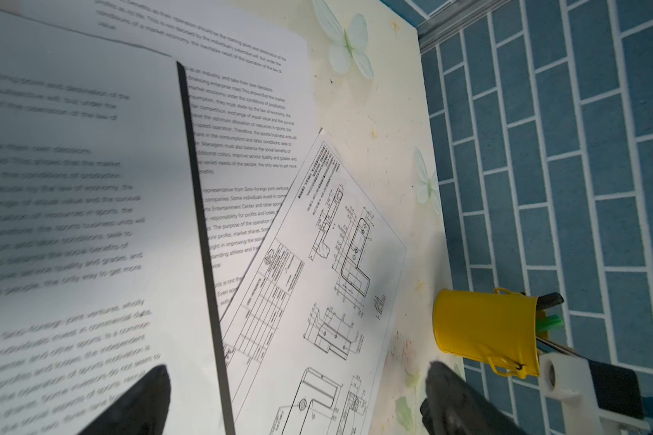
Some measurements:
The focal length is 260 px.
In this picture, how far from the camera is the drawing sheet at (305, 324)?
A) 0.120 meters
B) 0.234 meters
B)
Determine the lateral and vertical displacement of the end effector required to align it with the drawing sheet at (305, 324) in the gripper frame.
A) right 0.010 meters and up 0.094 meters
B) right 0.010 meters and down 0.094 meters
B)
